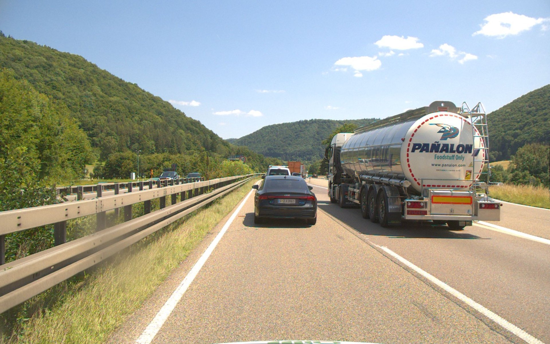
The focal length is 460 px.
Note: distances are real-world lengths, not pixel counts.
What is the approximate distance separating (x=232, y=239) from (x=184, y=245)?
1.75 metres

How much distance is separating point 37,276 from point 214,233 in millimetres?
7256

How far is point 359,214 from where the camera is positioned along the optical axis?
17.1m

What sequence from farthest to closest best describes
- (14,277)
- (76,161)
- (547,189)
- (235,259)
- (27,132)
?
(76,161) → (27,132) → (547,189) → (235,259) → (14,277)

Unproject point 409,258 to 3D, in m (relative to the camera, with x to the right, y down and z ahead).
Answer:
(2.36, 1.55, 8.41)

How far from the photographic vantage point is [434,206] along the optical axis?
37.2ft

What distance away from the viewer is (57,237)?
21.4 ft

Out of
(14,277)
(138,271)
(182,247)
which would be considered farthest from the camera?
(182,247)

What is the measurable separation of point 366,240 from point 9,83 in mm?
53991

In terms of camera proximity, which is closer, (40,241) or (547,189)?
(40,241)

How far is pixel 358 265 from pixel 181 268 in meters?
2.91

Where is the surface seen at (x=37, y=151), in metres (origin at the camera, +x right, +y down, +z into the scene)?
(-25.54, -1.78, 48.87)

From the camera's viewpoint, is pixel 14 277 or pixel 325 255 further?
pixel 325 255

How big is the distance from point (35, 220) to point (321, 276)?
13.1ft

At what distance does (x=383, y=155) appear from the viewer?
14.4 meters

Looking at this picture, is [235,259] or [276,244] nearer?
[235,259]

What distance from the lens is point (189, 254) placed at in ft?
27.8

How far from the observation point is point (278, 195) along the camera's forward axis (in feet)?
42.1

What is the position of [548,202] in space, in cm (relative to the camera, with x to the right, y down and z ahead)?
(1475, 176, 2533)

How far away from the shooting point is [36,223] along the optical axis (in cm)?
449

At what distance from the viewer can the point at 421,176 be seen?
38.5 ft

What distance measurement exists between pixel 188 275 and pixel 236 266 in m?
0.96

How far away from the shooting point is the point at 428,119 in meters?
11.7
